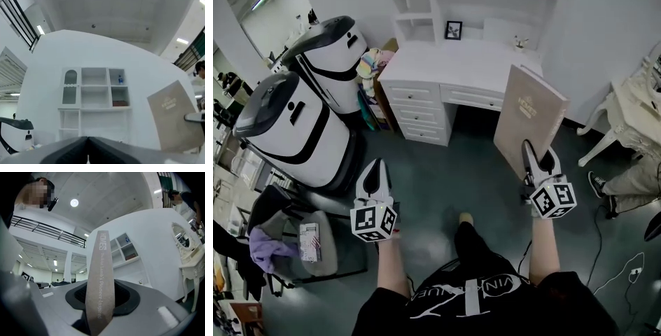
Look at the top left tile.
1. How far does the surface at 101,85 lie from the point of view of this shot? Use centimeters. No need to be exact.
129 cm.
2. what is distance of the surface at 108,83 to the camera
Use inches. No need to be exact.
52 in.
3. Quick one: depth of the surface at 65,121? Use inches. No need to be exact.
48 in.
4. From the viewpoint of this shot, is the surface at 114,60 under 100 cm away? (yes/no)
No.
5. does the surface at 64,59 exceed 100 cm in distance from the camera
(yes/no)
Yes.
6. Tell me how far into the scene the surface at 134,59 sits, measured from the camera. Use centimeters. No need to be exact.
205 cm.
